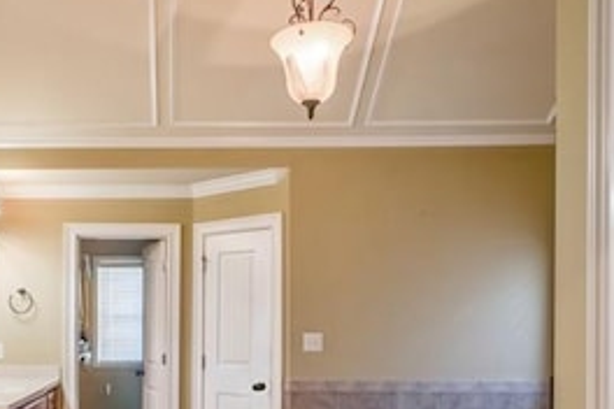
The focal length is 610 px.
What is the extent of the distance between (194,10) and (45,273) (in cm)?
208

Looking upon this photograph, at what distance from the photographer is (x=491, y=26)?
12.9ft

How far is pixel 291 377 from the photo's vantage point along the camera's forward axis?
3954mm

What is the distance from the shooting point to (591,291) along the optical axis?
4.26ft

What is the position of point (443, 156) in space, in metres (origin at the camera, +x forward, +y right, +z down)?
(4.46, 0.82, -0.27)

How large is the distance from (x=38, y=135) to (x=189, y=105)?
102 centimetres

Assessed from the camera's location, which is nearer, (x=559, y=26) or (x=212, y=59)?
(x=559, y=26)

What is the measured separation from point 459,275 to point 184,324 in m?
1.88

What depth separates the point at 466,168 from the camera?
4.48 m

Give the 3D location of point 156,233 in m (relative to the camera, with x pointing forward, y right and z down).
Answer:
(4.41, -1.12, 0.21)

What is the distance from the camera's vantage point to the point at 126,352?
6.47 m

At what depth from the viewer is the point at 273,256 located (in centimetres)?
413

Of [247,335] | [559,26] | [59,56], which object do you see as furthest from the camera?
[247,335]

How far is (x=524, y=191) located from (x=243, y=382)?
7.33 ft

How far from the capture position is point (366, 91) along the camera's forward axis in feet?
13.4

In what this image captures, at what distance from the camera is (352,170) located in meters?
4.32

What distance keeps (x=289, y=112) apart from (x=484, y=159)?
52.8 inches

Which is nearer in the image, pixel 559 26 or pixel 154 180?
pixel 559 26

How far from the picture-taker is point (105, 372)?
631 cm

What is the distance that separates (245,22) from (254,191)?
1.17m

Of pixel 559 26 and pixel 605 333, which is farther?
pixel 559 26

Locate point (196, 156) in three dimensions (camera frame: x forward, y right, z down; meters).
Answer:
(4.14, -0.76, -0.31)

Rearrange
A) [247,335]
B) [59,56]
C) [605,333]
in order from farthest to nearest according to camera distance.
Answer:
[247,335]
[59,56]
[605,333]
